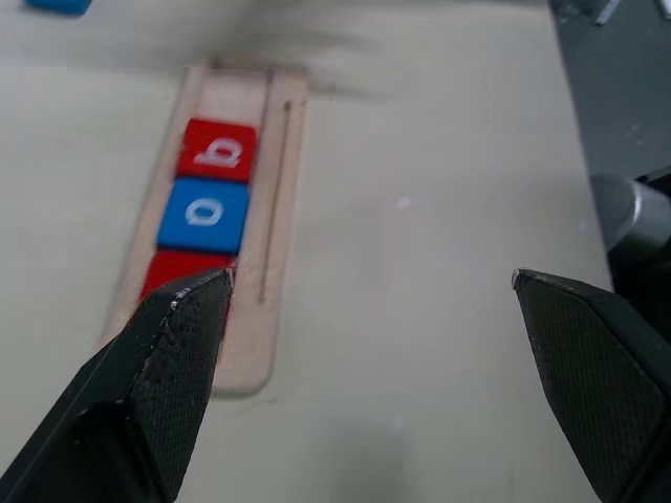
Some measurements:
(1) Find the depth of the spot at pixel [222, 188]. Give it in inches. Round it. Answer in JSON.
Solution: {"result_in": 7}
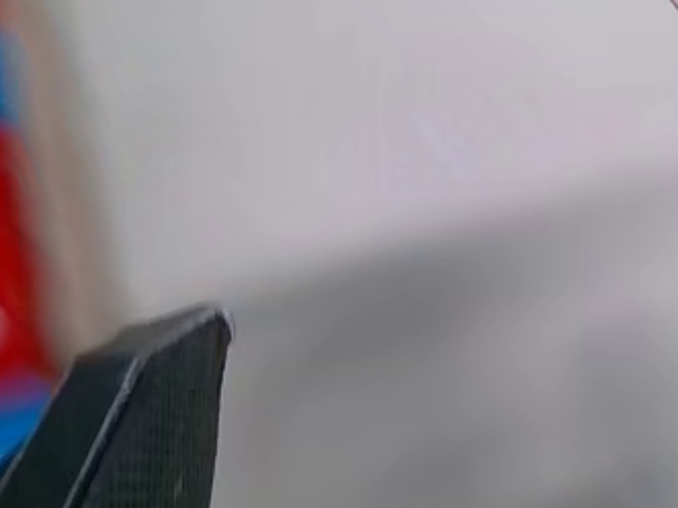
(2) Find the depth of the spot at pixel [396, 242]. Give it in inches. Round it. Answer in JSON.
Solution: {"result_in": 7}
